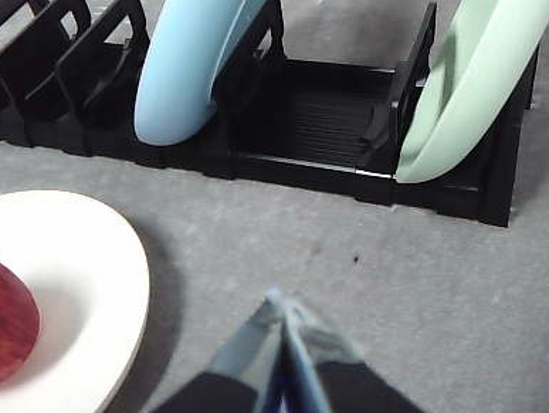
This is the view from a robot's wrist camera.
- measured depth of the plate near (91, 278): 0.38 meters
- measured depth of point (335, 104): 0.46 meters
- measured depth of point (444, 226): 0.38 meters
